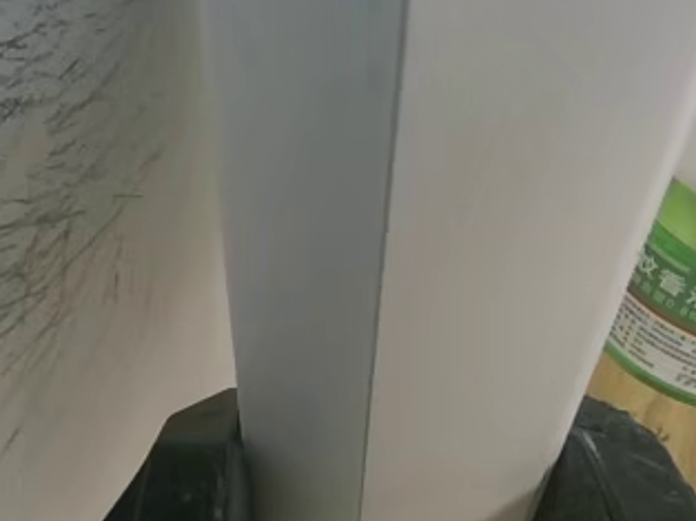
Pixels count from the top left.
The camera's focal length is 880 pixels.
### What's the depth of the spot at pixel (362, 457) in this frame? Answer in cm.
About 7.3cm

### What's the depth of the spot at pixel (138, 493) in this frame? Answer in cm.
About 7.2cm

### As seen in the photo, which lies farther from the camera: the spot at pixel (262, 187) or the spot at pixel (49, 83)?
The spot at pixel (49, 83)

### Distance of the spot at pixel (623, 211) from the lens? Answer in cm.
About 6.2cm

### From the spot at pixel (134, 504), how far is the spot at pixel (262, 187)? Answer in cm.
About 3.0cm

